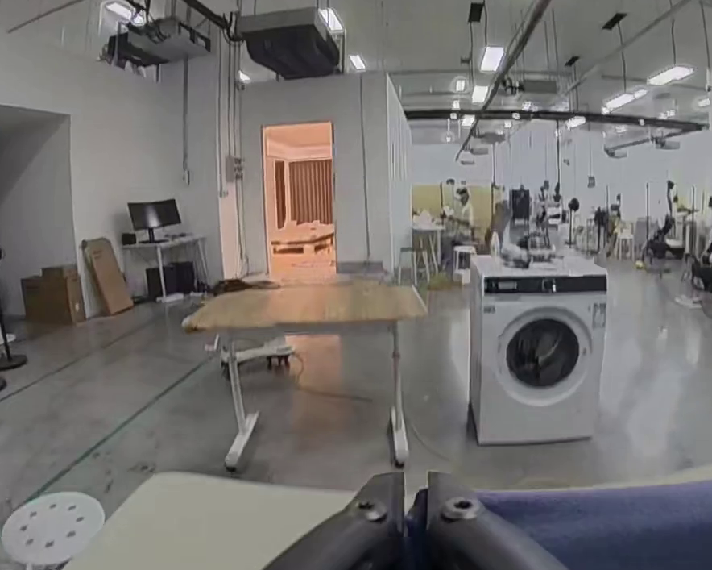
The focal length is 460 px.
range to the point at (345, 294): 2.19 metres
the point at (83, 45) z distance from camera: 6.44 metres
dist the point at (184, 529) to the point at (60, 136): 5.16 metres
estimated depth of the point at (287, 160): 7.11 metres
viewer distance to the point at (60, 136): 4.37 metres
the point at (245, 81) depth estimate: 6.87 metres
